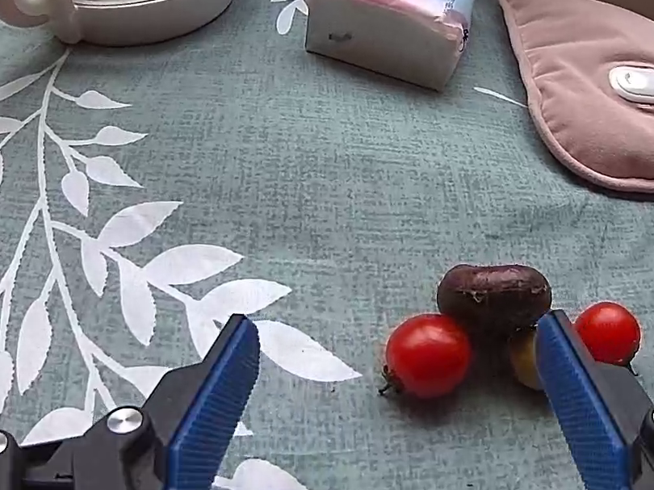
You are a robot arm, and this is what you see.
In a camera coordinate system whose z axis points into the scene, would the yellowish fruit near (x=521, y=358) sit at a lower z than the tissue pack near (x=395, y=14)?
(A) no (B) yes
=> B
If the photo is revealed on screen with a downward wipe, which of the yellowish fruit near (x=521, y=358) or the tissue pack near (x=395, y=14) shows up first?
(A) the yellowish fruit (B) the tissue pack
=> B
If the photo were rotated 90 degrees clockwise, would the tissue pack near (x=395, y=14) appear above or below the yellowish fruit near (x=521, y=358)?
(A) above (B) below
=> A
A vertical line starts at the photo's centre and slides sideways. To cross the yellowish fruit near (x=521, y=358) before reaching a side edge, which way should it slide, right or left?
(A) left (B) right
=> B
